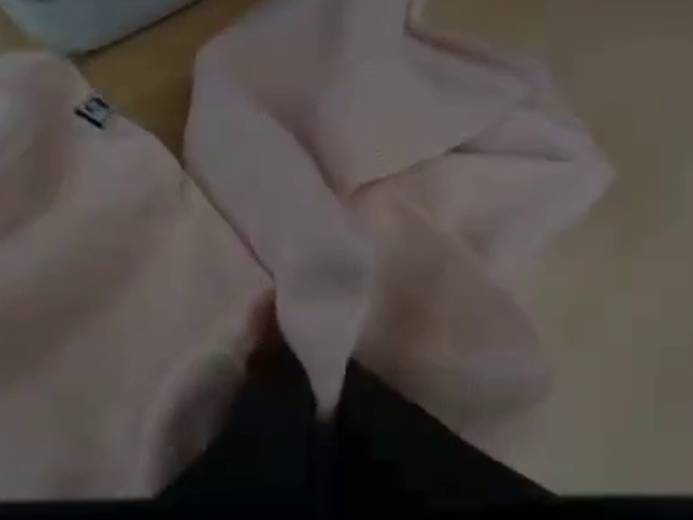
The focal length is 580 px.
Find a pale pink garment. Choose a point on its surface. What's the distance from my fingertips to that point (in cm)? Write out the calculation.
Where the fingertips would meet: pixel (318, 375), depth ≈ 11.0 cm
Pale pink garment: pixel (393, 158), depth ≈ 12.4 cm
Forward = object depth - fingertip depth = 12.4 - 11.0 = 1.4 cm
Right of the fingertips ≈ 1.7 cm
Down from the fingertips ≈ -4.4 cm
Distance = sqrt(forward^2 + right^2 + down^2) = sqrt(1.4^2 + 1.7^2 + (-4.4)^2) = 4.9 cm
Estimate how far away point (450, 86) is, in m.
0.13
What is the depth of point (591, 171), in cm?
13.8
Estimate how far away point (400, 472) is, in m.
0.06
